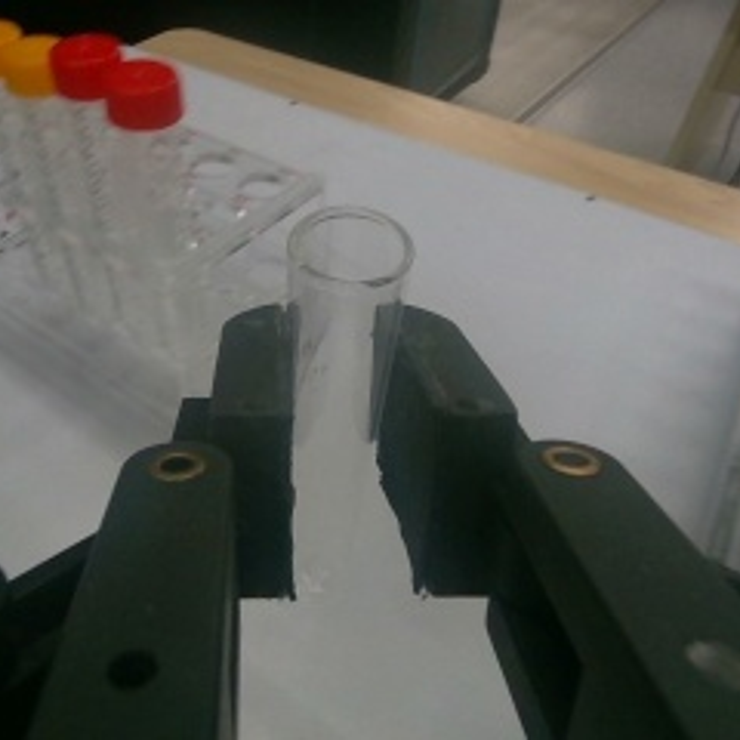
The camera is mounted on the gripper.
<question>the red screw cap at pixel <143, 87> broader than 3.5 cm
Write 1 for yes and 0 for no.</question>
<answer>0</answer>
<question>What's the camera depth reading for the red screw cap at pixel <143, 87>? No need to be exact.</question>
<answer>17 cm.</answer>
